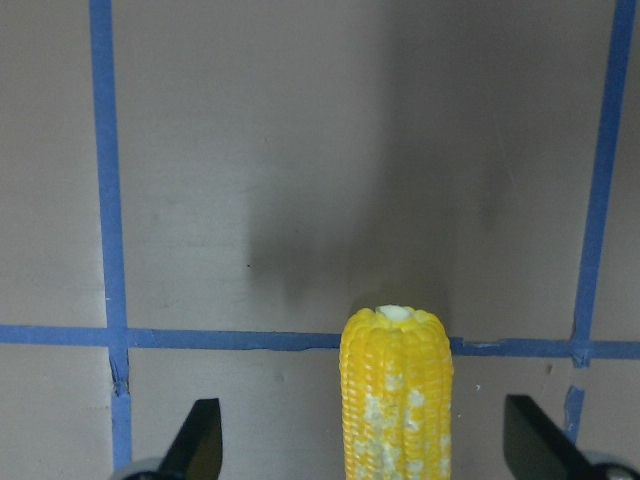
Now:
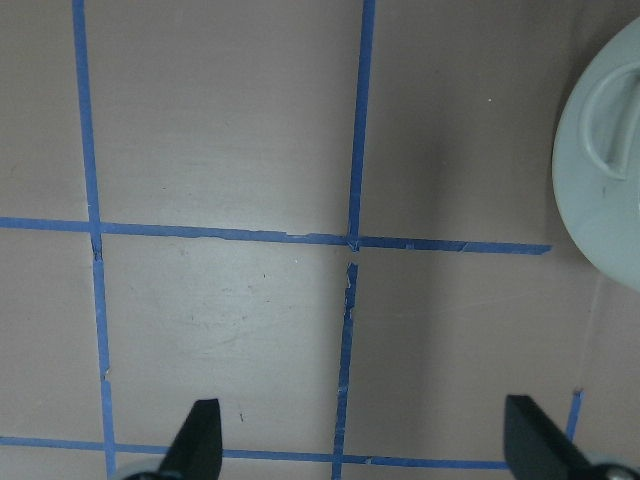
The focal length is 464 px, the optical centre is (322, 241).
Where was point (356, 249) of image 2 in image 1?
[584, 363]
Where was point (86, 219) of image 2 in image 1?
[102, 324]
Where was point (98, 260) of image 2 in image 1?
[122, 395]
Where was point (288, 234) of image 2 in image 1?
[466, 341]
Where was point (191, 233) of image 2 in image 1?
[294, 344]
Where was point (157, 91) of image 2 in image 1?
[243, 89]
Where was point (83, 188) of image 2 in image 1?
[98, 268]
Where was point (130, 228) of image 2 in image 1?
[183, 338]
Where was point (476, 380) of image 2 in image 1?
out of view
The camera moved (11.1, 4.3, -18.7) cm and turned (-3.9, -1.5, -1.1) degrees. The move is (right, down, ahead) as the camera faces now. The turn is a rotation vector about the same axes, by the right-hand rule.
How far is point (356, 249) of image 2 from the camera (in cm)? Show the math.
Match in image 1: (584, 363)
Lens distortion: small
Corrected for the turn = (584, 363) rotated by (3.9, 1.5, 1.1) degrees = (594, 336)
Shift in x = 594 - 356 = 238 px
Pixels from centre = 594 - 322 = 272 px
Depth = (focal length · move right - pixels from centre · move ahead) / shift = (464 · 11.1 - 272 · (-18.7)) / 238 = (5150.4 - (-5086.4)) / 238 = 10236.8 / 238 = 43.0 cm
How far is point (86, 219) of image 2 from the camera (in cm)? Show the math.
Match in image 1: (102, 324)
Lens distortion: small
Corrected for the turn = (102, 324) rotated by (3.9, 1.5, 1.1) degrees = (117, 287)
Shift in y = 287 - 219 = 68 px
Pixels from centre = 287 - 241 = 46 px
Depth = (focal length · move down - pixels from centre · move ahead) / shift = (464 · 4.3 - 46 · (-18.7)) / 68 = (1995.2 - (-860.2)) / 68 = 2855.4 / 68 = 42.0 cm
